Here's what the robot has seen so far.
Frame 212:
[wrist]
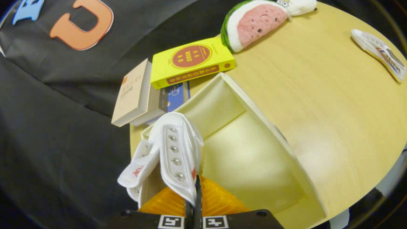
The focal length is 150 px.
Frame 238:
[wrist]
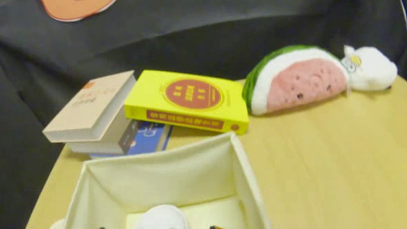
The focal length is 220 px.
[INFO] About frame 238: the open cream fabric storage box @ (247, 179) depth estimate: 0.202 meters
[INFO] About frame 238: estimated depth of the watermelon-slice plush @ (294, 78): 0.465 meters
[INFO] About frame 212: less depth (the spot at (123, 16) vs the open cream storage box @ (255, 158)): the open cream storage box @ (255, 158)
